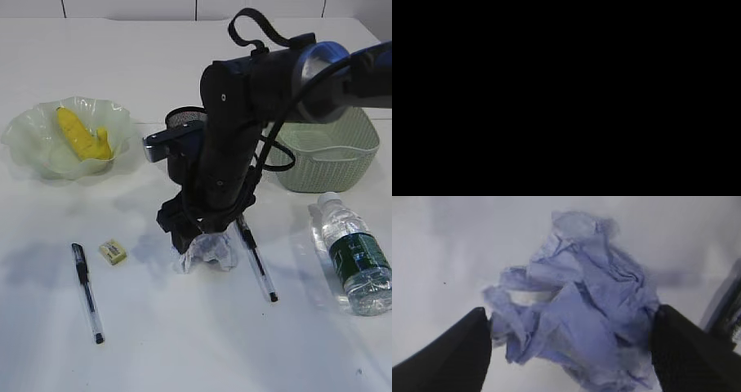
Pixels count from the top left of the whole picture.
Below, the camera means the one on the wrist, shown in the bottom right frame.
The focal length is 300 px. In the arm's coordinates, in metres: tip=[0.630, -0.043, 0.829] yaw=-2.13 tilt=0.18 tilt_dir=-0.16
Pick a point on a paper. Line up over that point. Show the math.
Paper: pixel (583, 301)
Spot straight below the gripper: (568, 314)
Error right in the image ≈ 0.006 m
Error up in the image ≈ 0.009 m
Image right, in the arm's axes = (cos(yaw), sin(yaw)) = (cos(-2.13), sin(-2.13)) = (-0.531, -0.848)
Image up, in the arm's axes = (-sin(yaw), cos(yaw)) = (0.848, -0.531)
Move = error right * image right + error up * image up = 0.006 * (-0.531, -0.848) + 0.009 * (0.848, -0.531) = (0.004, -0.010) m
New position = tip + move = (0.630, -0.043) + (0.004, -0.010) = (0.634, -0.053) m
Length of the move = sqrt(0.004^2 + (-0.010)^2) = 0.011 m
Lined up already (within 0.02 m)? 0.011 < 0.02, so yes
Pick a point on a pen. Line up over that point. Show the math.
Pen: pixel (740, 307)
Spot straight below the gripper: (568, 314)
Error right in the image ≈ 0.080 m
Error up in the image ≈ -0.005 m (measured in the arm's xy plane; from this camera angle, the point appears above the landing spot)
Image right, in the arm's axes = (cos(yaw), sin(yaw)) = (cos(-2.13), sin(-2.13)) = (-0.531, -0.848)
Image up, in the arm's axes = (-sin(yaw), cos(yaw)) = (0.848, -0.531)
Move = error right * image right + error up * image up = 0.080 * (-0.531, -0.848) + (-0.005) * (0.848, -0.531) = (-0.047, -0.065) m
New position = tip + move = (0.630, -0.043) + (-0.047, -0.065) = (0.583, -0.108) m
Length of the move = sqrt((-0.047)^2 + (-0.065)^2) = 0.080 m
Lined up already (within 0.02 m)? 0.080 >= 0.02, so no
